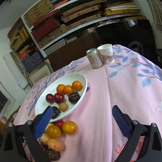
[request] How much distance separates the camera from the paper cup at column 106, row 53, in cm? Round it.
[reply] Close to 32 centimetres.
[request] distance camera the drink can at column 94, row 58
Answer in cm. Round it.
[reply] It's 35 centimetres away.
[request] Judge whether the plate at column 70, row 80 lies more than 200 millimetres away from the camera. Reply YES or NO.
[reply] YES.
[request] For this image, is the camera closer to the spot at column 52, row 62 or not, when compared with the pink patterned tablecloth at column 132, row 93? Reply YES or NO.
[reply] NO.
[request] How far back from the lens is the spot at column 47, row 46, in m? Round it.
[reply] I'd estimate 1.09 metres.
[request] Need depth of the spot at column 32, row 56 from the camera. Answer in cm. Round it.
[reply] Maybe 124 centimetres.
